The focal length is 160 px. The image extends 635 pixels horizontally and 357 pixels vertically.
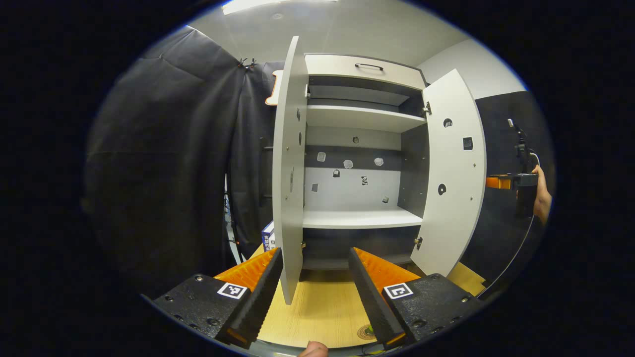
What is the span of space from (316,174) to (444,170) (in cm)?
55.3

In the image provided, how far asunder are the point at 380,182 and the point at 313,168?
0.345 meters

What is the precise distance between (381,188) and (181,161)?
905 mm

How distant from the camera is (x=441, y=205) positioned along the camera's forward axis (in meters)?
0.386

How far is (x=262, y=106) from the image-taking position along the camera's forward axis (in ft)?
2.548

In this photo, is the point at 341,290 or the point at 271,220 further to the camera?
the point at 271,220

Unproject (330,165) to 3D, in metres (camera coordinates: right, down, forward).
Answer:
(0.067, -0.083, 0.752)

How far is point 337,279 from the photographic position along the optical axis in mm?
556

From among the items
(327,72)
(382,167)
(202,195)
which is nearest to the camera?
(327,72)

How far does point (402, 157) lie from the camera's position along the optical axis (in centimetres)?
72.1

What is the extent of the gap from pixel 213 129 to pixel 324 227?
0.680 meters

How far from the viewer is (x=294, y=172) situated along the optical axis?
1.114ft

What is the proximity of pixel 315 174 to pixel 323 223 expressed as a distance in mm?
316

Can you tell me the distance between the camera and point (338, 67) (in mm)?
436

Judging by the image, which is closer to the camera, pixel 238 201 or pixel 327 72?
pixel 327 72

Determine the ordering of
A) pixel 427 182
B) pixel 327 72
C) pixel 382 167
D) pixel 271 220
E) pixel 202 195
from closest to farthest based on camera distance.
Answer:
pixel 327 72
pixel 427 182
pixel 202 195
pixel 382 167
pixel 271 220

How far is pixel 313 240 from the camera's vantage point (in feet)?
2.418

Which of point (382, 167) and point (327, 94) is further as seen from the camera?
point (382, 167)

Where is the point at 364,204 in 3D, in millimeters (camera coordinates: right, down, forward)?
(245, 134, 769)

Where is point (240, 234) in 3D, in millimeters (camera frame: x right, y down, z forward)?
(-458, 372, 832)

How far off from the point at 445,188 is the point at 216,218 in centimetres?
97.1

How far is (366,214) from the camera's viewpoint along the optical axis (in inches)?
24.18

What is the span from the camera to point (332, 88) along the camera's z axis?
0.574 m
